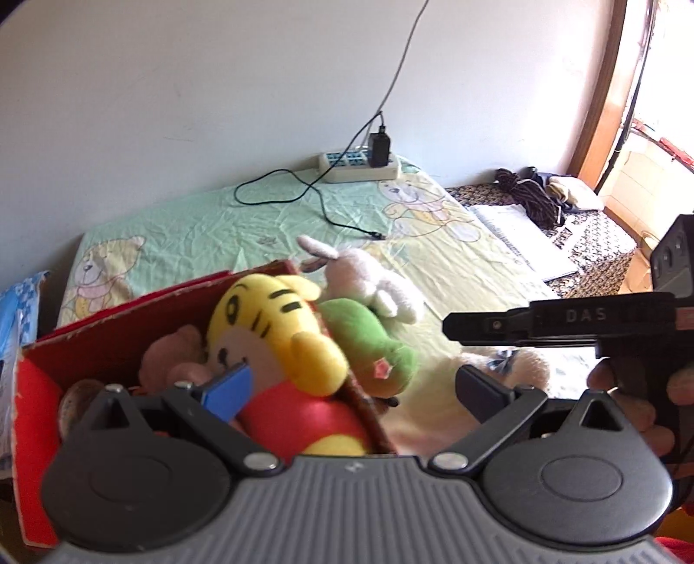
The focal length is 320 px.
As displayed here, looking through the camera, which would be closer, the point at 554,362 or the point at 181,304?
the point at 181,304

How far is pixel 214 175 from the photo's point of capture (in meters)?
0.58

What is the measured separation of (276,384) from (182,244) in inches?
15.22

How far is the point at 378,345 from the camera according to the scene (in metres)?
0.28

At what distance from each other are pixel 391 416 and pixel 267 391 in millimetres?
163

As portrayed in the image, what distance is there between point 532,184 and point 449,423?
2.825 ft

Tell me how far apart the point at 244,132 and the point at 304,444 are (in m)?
0.58

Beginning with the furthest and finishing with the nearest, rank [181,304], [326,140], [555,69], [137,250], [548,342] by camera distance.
[555,69], [326,140], [137,250], [181,304], [548,342]

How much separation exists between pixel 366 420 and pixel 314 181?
541mm

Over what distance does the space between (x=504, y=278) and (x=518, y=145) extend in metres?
0.71

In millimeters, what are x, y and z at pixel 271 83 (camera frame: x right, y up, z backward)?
(-161, 386, -506)

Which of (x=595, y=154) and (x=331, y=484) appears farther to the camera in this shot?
(x=595, y=154)

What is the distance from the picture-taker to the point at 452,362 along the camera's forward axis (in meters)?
0.36

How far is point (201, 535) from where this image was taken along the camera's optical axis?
3.5cm

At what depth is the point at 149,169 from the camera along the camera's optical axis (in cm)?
50.0

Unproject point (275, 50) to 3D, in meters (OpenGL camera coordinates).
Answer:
(-0.149, 0.435, -0.460)

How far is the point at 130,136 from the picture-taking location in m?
0.44

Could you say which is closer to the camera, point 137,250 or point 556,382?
point 556,382

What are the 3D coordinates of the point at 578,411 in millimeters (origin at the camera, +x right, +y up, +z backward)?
(61, -34, -69)

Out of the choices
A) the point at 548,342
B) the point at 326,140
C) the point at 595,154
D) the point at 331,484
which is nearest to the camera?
the point at 331,484

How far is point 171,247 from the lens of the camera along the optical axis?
0.47 m

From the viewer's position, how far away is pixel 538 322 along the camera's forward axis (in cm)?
14.1

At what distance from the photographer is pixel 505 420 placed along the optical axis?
0.07 metres
